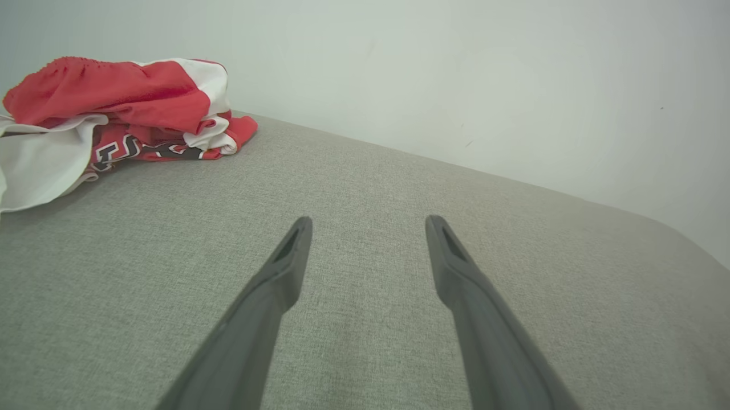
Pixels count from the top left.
Operator: Of pixel (651, 68) and pixel (90, 242), which sits deeper in the scene?
Robot: pixel (651, 68)
Operator: Of pixel (656, 278) and pixel (264, 344), which sits deeper in the scene?
Robot: pixel (656, 278)
Operator: Of pixel (376, 391) and pixel (128, 251), which sits deeper in the scene?
Robot: pixel (128, 251)
Operator: What's the z-distance of pixel (461, 203) from the camera?
Robot: 35 cm
Operator: Between pixel (128, 251) and pixel (264, 344), what's the distance?
Robot: 20 cm
Operator: dist pixel (376, 391) to pixel (461, 203)?
Robot: 25 cm
Operator: Not the pixel distance, the real one: how far is pixel (651, 68) from pixel (656, 278)?
Robot: 49 cm
